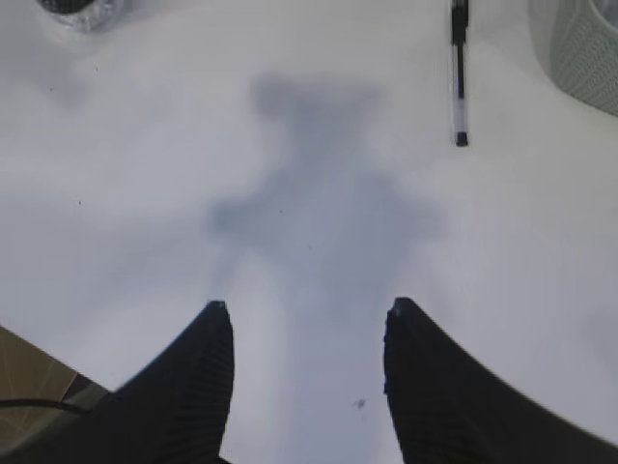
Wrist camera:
Prompt: What is the depth value of the spot at pixel (540, 244)? Answer in millimetres.
Response: 334 mm

Prompt: how far behind the spot at pixel (427, 382), depth-wise, is the loose pen located at (461, 68)? Answer in millimetres.
Response: 287 mm

Prompt: How far away does the spot at pixel (309, 201) sit from the point where this was shot? Answer in millimetres.
Response: 359 mm

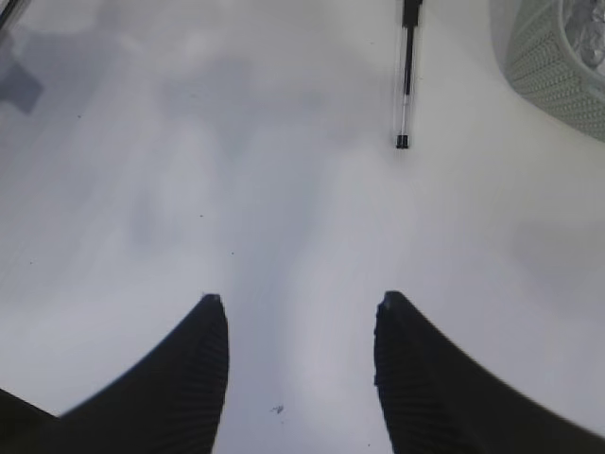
Prompt: What is the depth value of the basket located at (547, 66)? Answer in millimetres.
Response: 254 mm

Prompt: how far behind the spot at pixel (93, 427), depth-wise, is the spot at pixel (519, 200)? Answer in millimetres.
Response: 255 mm

Prompt: How far away does the spot at pixel (17, 302) sit from the point where this was shot? Answer in millimetres.
Response: 316 mm

